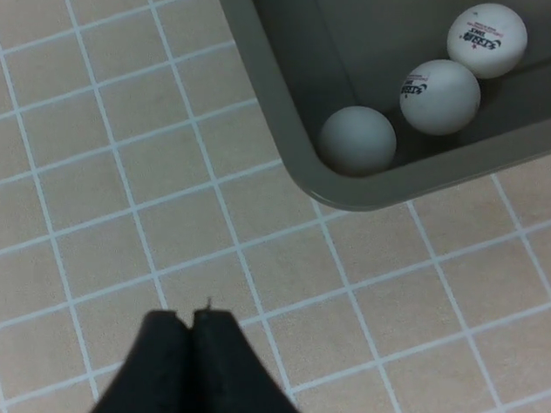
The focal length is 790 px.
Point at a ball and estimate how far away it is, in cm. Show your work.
Pixel: (441, 96)
Edges: (400, 97), (479, 97)
Span in the image = 479 - 400 = 79 px
Actual span ≈ 3.9 cm
Distance from the camera = focal length * actual span / span in the image = 790 * 3.9 / 79 = 39.0 cm
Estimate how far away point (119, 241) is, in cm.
43.3
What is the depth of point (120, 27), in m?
0.474
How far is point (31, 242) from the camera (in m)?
0.437
